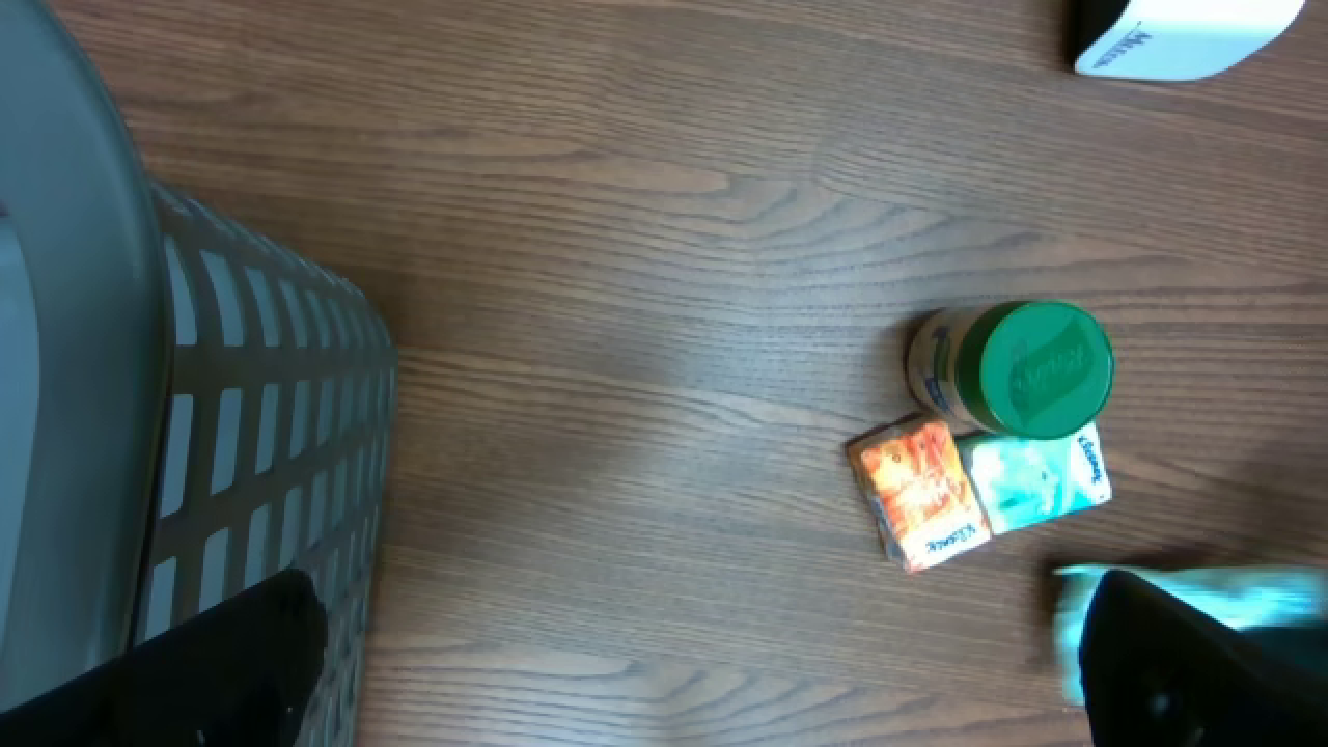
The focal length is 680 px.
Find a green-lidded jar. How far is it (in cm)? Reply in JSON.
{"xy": [1011, 362], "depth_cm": 30.8}
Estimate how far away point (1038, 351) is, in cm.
30.9
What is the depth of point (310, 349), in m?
0.22
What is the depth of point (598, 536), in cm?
38.7
